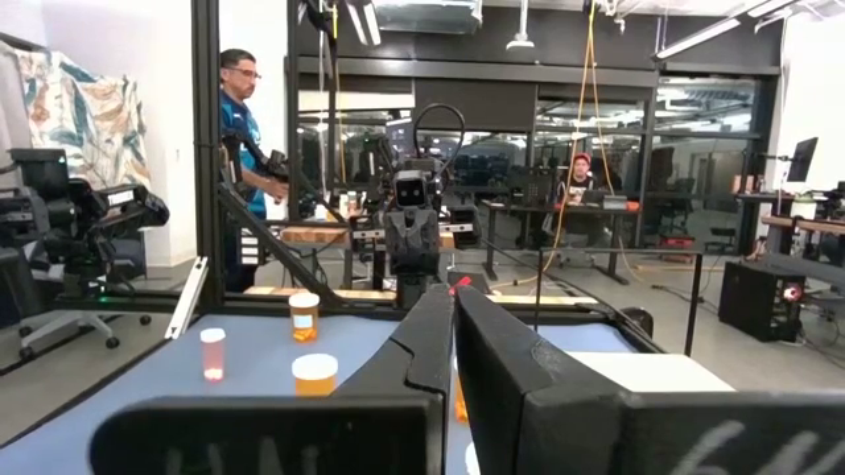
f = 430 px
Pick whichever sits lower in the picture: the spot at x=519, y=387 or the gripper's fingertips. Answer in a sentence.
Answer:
In the picture, the spot at x=519, y=387 appears lower than the gripper's fingertips.
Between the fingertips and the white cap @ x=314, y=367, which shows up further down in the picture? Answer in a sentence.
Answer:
In the picture, the white cap @ x=314, y=367 appears further down.
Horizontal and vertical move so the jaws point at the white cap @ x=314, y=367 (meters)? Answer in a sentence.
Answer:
Centering the claw on the white cap @ x=314, y=367 means moving it 0.120 m left and 0.229 m down.
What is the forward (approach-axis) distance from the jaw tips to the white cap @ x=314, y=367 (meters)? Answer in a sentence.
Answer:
Along where the gripper points, the separation between its tips and the white cap @ x=314, y=367 is 0.270 m.
